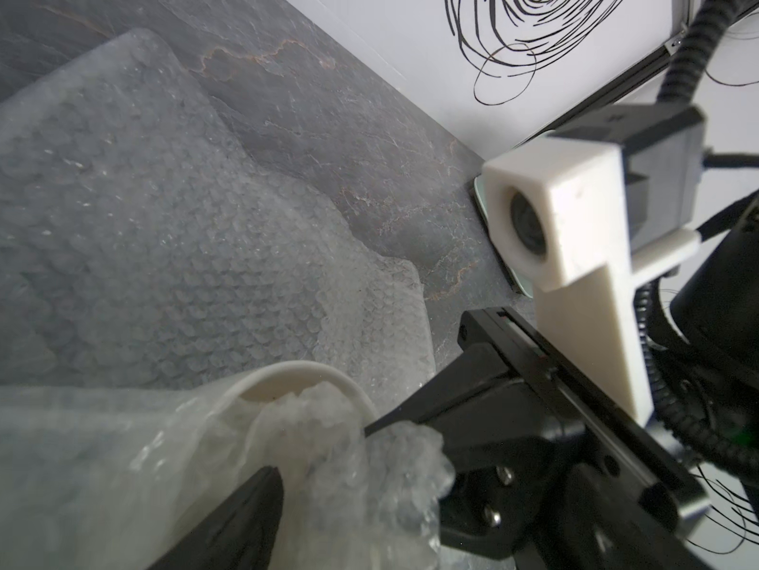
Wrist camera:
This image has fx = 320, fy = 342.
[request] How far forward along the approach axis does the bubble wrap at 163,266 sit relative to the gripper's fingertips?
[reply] About 97 mm.
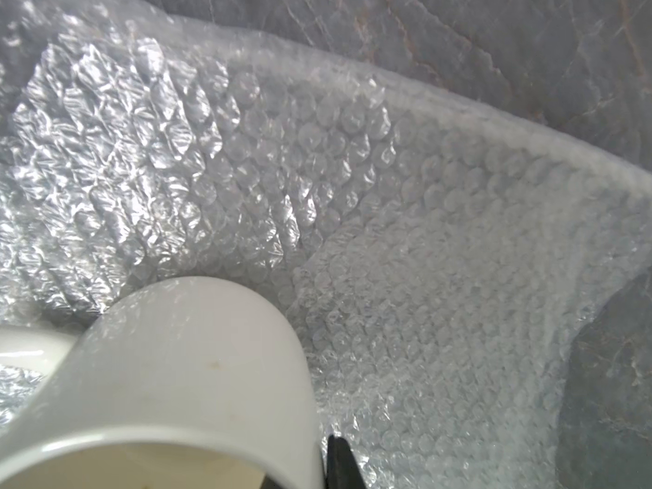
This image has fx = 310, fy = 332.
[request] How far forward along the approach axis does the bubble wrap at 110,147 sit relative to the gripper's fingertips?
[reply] About 69 mm.
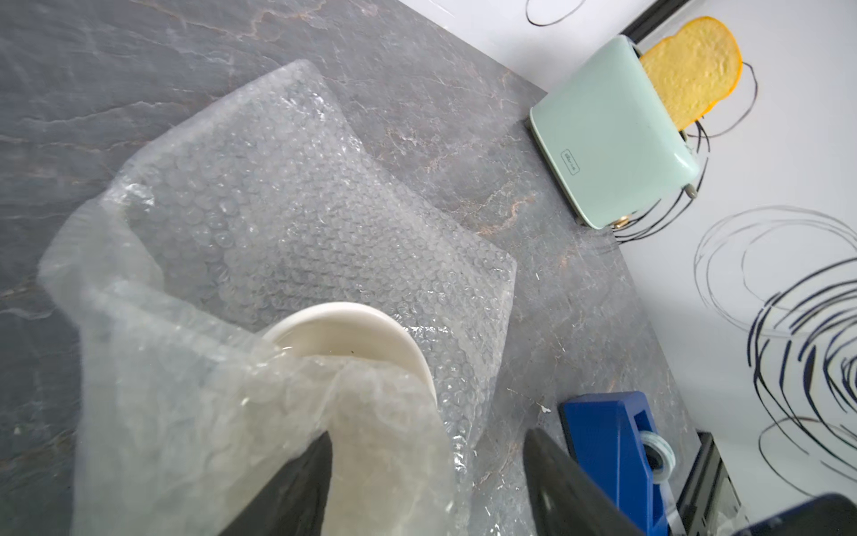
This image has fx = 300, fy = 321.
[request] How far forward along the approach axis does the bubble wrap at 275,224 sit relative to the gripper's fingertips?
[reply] About 131 mm.
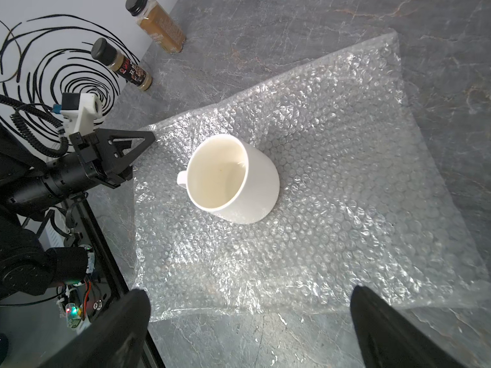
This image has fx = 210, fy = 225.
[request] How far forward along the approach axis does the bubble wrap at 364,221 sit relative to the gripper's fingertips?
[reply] About 126 mm.
